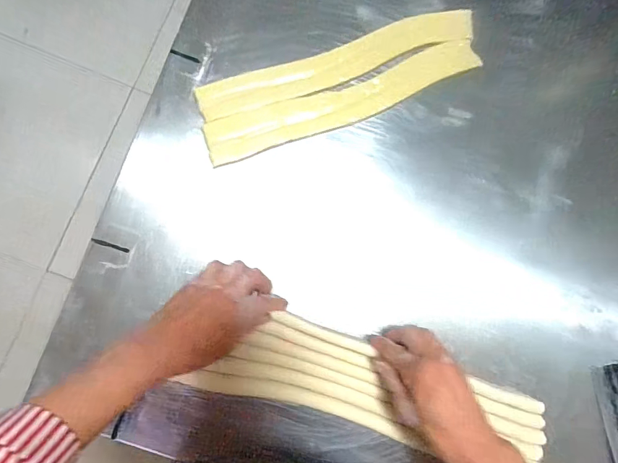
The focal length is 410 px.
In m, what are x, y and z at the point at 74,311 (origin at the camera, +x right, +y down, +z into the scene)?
(-0.244, 0.083, 0.420)

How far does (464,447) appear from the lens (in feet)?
1.126

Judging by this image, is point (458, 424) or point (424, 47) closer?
point (458, 424)

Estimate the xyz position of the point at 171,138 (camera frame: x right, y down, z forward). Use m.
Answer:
(-0.154, -0.103, 0.452)

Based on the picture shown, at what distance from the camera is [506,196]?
0.505 metres

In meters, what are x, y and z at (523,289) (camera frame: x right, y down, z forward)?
(0.260, 0.070, 0.498)

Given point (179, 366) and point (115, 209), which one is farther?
point (115, 209)

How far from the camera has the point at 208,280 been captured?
392 millimetres

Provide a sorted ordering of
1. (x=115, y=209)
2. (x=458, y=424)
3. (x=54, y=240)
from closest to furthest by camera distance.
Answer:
1. (x=458, y=424)
2. (x=115, y=209)
3. (x=54, y=240)

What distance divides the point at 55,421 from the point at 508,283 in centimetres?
47.8

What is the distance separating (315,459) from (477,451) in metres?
0.185

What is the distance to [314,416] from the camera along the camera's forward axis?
0.461m

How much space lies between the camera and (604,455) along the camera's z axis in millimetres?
473

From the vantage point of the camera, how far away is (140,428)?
0.413 meters

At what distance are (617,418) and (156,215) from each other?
0.577 meters

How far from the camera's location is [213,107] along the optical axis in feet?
1.502

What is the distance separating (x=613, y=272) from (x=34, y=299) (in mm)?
791

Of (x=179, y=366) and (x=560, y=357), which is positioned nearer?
(x=179, y=366)

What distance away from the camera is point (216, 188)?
45.8 cm

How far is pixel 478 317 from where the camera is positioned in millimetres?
493

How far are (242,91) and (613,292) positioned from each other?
512mm

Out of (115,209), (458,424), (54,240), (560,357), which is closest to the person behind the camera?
(458,424)

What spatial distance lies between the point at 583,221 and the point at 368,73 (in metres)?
0.323
